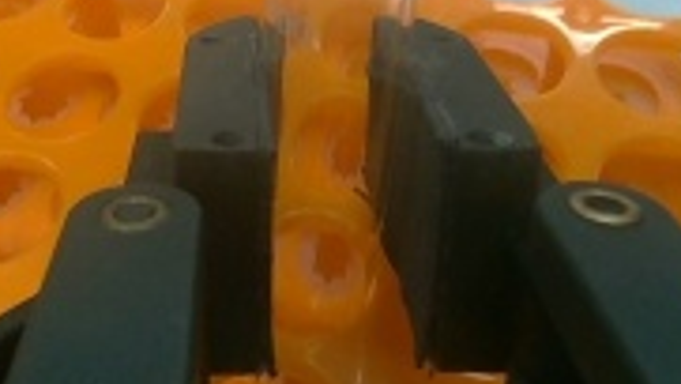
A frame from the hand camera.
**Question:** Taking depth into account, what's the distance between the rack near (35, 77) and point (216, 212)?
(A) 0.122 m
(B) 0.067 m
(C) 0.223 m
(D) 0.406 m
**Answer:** (B) 0.067 m

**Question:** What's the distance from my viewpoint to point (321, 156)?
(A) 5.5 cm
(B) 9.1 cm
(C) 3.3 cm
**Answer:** (B) 9.1 cm

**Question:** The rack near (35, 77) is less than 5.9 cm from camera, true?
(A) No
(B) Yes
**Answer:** (A) No

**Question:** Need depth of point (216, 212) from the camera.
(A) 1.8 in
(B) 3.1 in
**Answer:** (B) 3.1 in

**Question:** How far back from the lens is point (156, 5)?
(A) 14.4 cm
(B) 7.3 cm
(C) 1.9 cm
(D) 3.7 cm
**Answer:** (A) 14.4 cm

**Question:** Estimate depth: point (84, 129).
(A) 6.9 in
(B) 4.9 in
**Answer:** (B) 4.9 in

